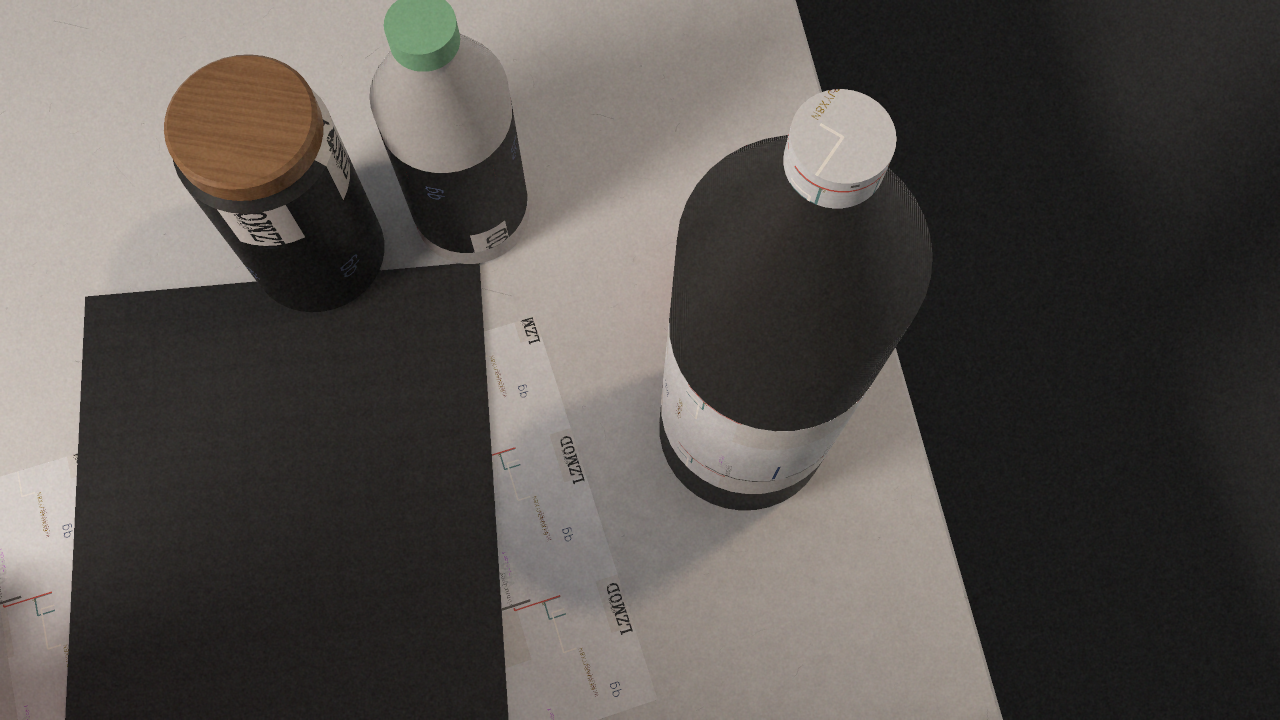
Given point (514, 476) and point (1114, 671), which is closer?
point (514, 476)

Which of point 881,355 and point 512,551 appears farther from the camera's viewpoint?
point 512,551

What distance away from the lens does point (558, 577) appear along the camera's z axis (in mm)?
611

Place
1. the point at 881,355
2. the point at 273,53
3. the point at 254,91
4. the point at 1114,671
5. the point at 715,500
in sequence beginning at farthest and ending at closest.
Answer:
the point at 1114,671 > the point at 273,53 > the point at 715,500 > the point at 254,91 > the point at 881,355

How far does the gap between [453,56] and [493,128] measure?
0.148ft

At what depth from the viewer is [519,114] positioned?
0.695 meters

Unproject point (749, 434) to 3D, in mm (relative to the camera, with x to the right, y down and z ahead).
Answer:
(44, 30, 486)

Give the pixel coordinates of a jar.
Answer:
(275, 180)

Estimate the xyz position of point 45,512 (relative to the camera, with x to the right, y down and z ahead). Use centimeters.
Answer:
(-30.3, 7.8, 61.9)

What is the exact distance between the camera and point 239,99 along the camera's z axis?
0.526 meters

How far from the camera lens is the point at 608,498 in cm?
62.4

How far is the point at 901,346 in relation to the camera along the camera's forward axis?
4.981ft

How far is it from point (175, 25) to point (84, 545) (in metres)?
0.306

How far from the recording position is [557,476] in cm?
62.8

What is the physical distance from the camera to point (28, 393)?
0.639m

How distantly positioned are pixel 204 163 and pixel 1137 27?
0.626 metres

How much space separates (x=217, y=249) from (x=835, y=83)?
3.560 feet

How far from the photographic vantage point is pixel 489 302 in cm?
65.8
